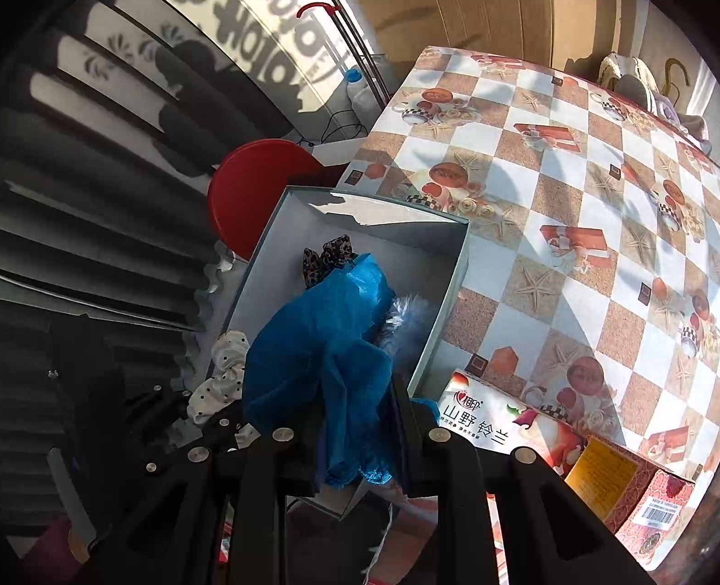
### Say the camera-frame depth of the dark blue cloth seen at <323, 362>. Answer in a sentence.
The dark blue cloth seen at <323, 362> appears at a camera distance of 9.6 centimetres.

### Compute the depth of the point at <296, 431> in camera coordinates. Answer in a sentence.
From where the picture was taken, the point at <296, 431> is about 7.6 centimetres away.

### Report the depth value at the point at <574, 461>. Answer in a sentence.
The distance from the camera to the point at <574, 461> is 15.9 centimetres.

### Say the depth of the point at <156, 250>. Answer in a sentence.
The distance from the camera to the point at <156, 250> comes out to 88.0 centimetres.

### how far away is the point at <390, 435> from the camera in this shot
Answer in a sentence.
The point at <390, 435> lies at roughly 9.2 centimetres from the camera.

